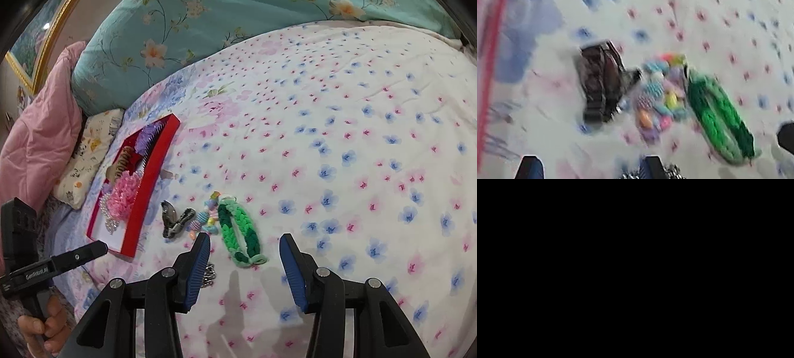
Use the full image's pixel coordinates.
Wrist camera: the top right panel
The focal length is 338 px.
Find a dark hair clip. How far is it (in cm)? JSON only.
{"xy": [602, 85], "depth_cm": 20.4}
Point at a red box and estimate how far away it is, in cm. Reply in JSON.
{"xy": [493, 27], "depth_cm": 17.2}
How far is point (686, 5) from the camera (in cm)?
28.5
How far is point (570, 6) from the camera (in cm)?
23.2
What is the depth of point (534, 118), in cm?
19.0
